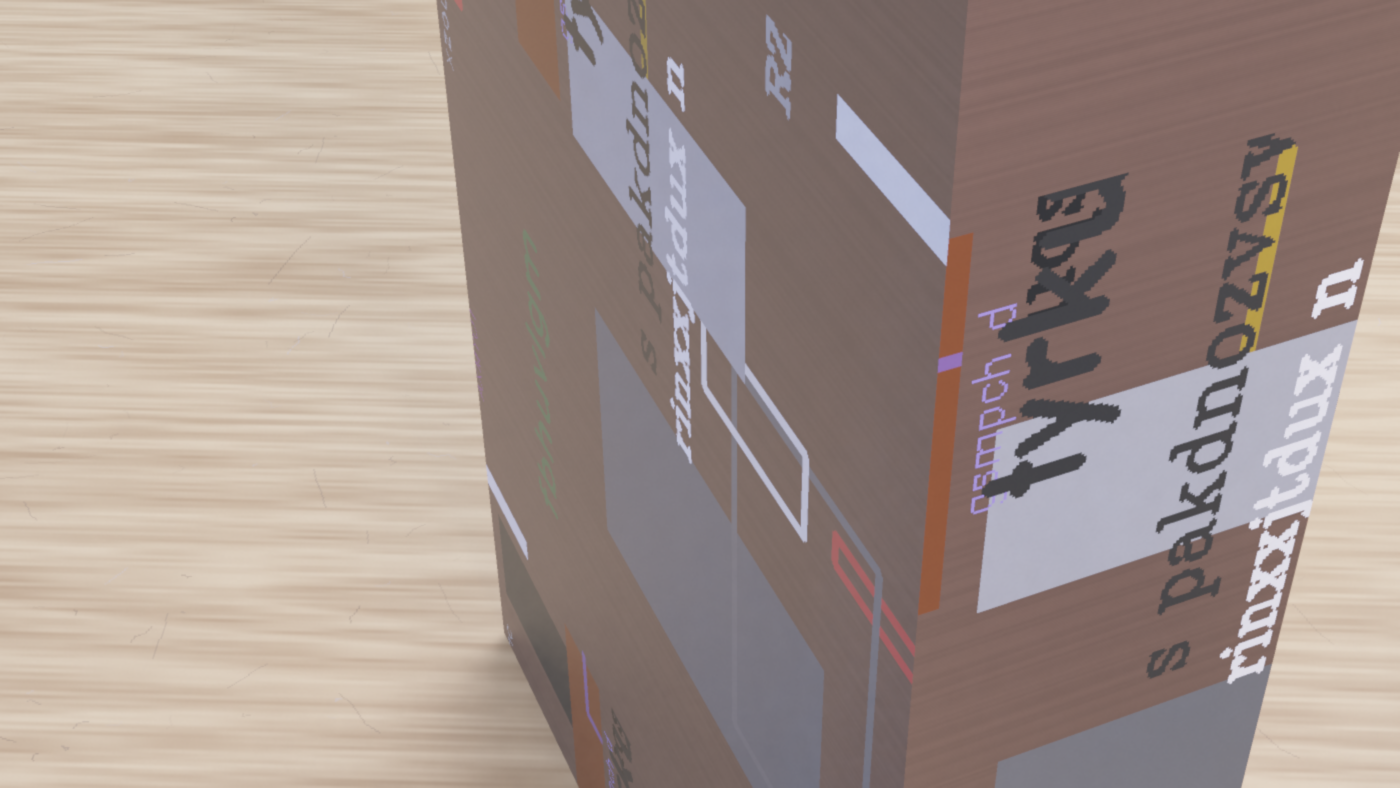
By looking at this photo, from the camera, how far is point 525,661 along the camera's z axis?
48.3cm

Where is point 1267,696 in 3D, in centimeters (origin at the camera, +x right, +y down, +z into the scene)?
(13.2, 7.0, 48.2)

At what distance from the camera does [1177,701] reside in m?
0.275

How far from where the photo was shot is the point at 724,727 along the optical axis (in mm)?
334

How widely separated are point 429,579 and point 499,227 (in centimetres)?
15.1

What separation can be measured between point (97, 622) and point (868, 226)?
334mm

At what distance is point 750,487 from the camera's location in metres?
0.287

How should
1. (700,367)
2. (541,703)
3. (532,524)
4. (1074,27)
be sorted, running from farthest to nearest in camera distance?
1. (541,703)
2. (532,524)
3. (700,367)
4. (1074,27)

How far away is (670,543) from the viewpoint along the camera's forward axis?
1.097ft

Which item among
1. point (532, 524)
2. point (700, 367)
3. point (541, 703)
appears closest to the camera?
point (700, 367)

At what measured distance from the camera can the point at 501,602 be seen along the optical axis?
49.2 centimetres

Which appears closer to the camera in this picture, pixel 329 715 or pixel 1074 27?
pixel 1074 27

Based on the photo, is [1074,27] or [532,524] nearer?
[1074,27]

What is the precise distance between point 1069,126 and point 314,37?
54.5 centimetres

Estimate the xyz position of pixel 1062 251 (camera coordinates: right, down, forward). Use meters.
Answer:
(0.037, -0.015, 0.213)

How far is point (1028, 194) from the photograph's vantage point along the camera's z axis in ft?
0.676

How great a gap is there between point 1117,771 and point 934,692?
1.66 inches

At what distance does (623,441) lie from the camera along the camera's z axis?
0.345 m

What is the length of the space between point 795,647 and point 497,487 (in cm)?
18.1

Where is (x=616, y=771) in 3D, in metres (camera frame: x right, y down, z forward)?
(-0.017, 0.077, 0.421)

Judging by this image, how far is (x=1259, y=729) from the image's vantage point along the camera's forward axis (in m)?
0.475

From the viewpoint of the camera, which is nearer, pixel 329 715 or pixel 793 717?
pixel 793 717

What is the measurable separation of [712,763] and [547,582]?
9.7cm
